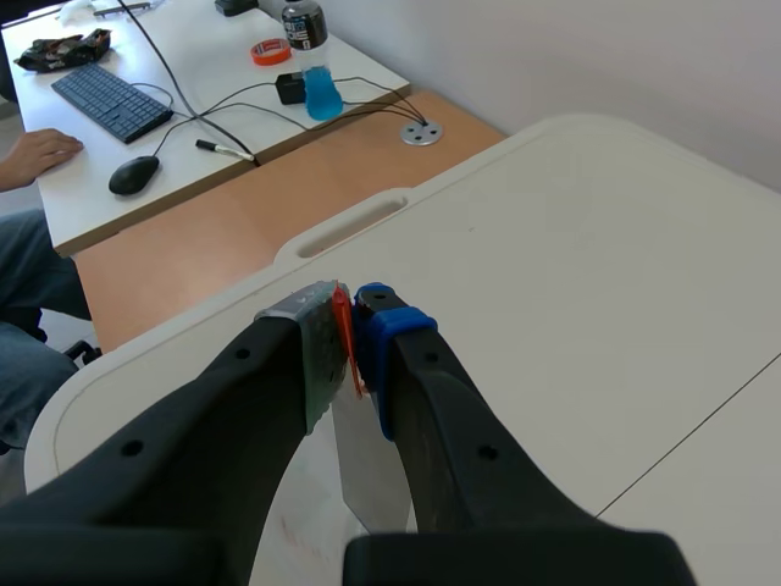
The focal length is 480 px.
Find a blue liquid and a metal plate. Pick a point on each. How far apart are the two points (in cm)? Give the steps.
Blue liquid: pixel (323, 100), depth ~ 88.4 cm
Metal plate: pixel (419, 134), depth ~ 84.6 cm
Gap across the image ~ 19.1 cm
Depth gap = 88.4 - 84.6 = 3.8 cm
Distance = sqrt(gap across the image**2 + depth gap**2) = sqrt(19.1**2 + 3.8**2) = 19.5 cm
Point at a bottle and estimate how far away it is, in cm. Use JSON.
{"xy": [315, 61], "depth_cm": 84.2}
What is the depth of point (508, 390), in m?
0.291
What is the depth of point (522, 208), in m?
0.387
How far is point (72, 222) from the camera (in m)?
0.785
